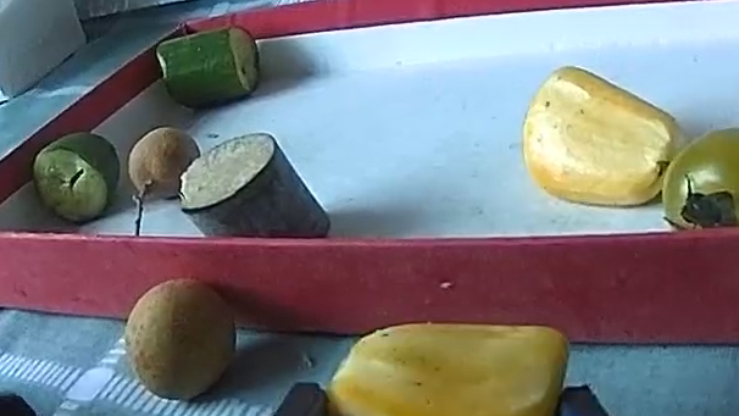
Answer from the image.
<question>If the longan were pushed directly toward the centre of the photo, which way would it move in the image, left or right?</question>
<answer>right</answer>
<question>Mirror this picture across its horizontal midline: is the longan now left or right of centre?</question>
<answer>left</answer>
